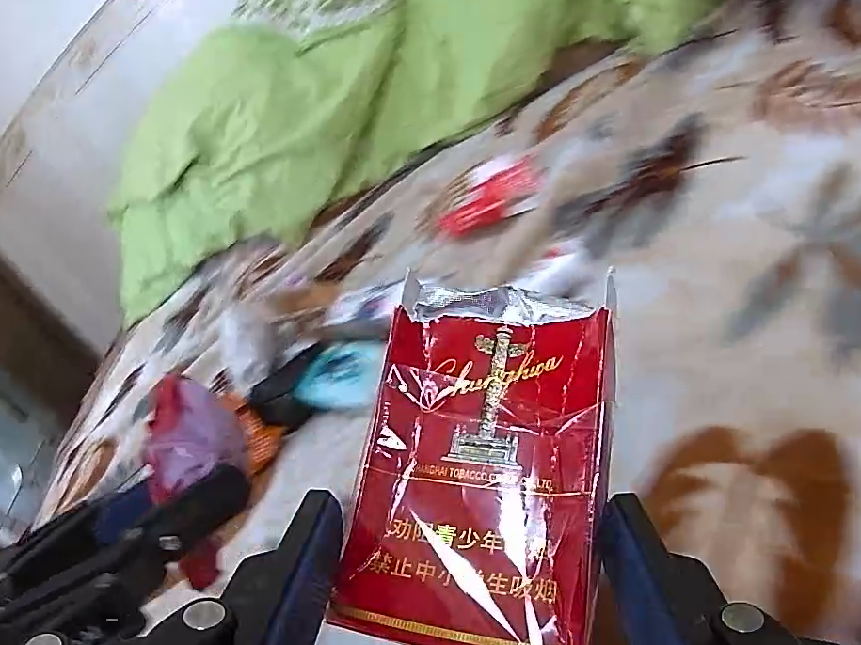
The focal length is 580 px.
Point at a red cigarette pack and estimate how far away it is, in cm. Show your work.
Location: (480, 482)
Opposite edges: (363, 461), (605, 492)
Size in pixels = √((605 - 363)² + (492 - 461)²) = 244 px
Actual size ≈ 4.9 cm
Distance = focal length · actual size / size in pixels = 580 · 4.9 / 244 = 11.6 cm
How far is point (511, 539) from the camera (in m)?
0.106
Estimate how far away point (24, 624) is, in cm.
11.6
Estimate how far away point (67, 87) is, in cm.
93.6
